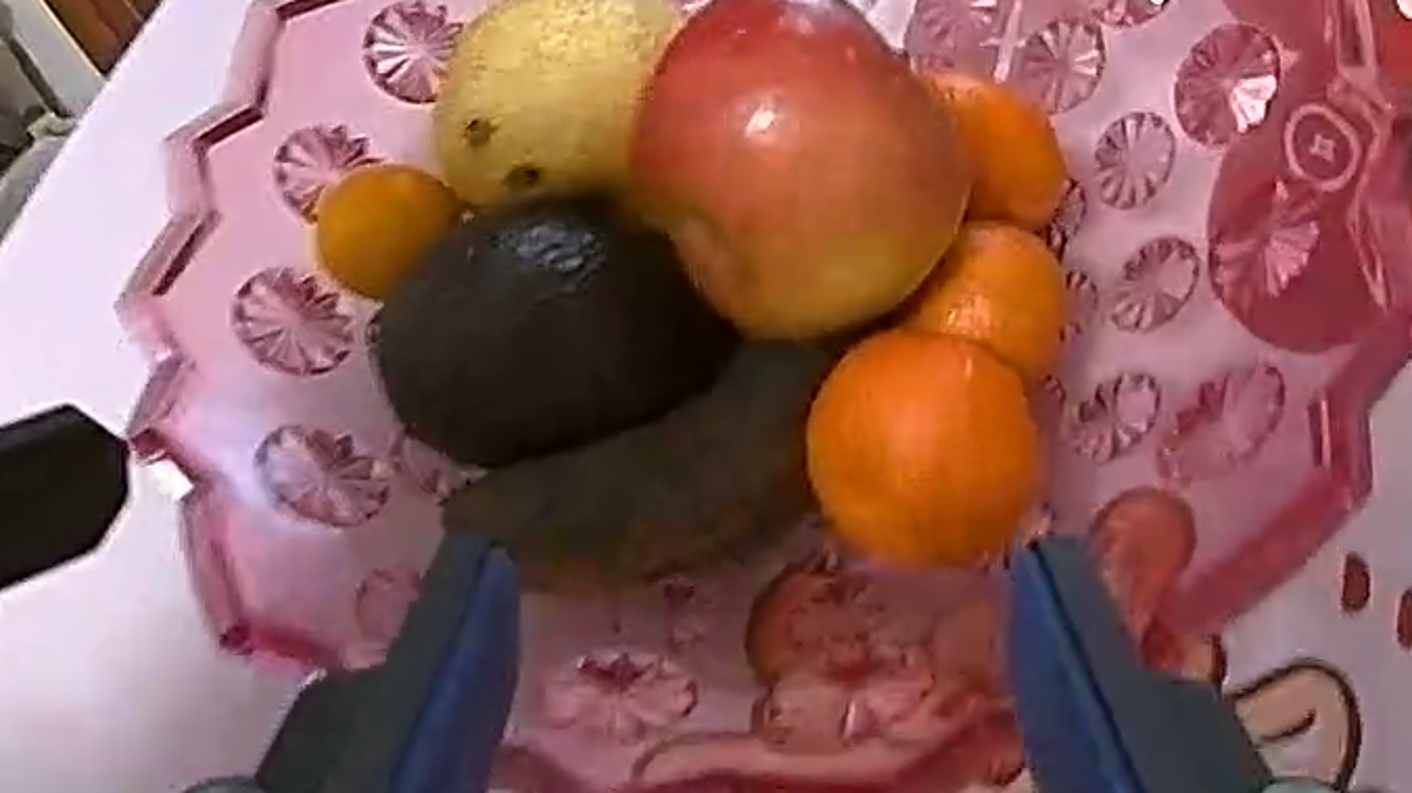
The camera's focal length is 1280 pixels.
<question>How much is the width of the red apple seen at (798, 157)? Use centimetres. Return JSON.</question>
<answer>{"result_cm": 5.6}</answer>
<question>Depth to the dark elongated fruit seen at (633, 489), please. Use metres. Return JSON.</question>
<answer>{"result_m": 0.246}</answer>
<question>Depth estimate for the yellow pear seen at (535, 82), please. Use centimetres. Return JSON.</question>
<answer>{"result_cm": 26.9}</answer>
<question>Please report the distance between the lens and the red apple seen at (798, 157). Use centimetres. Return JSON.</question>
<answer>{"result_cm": 22.6}</answer>
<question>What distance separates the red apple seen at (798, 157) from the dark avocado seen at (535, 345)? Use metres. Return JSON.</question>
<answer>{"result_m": 0.067}</answer>
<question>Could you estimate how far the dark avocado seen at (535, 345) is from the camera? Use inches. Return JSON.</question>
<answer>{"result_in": 9.9}</answer>
